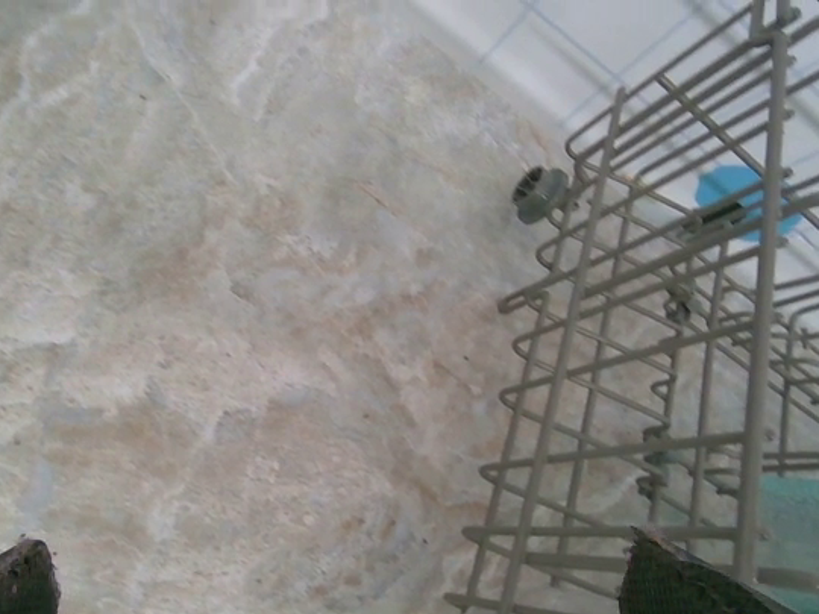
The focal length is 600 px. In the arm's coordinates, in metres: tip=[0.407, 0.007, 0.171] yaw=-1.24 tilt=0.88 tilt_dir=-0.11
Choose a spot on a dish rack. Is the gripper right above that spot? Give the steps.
Dish rack: at (665, 394)
Going straight down, the gripper lands at: (151, 556)
Error right in the image ≈ 0.327 m
Error up in the image ≈ 0.097 m
Image right, in the arm's axes = (cos(yaw), sin(yaw)) = (cos(-1.24), sin(-1.24)) = (0.325, -0.946)
Image up, in the arm's axes = (-sin(yaw), cos(yaw)) = (0.946, 0.325)
Move = error right · image right + error up · image up = 0.327 · (0.325, -0.946) + 0.097 · (0.946, 0.325) = (0.198, -0.278) m
Target = tip + move = (0.407, 0.007) + (0.198, -0.278) = (0.605, -0.271) m
Length of the move = √(0.198² + (-0.278)²) = 0.341 m
Lined up (within 0.02 m)? 0.341 ≥ 0.02, so no
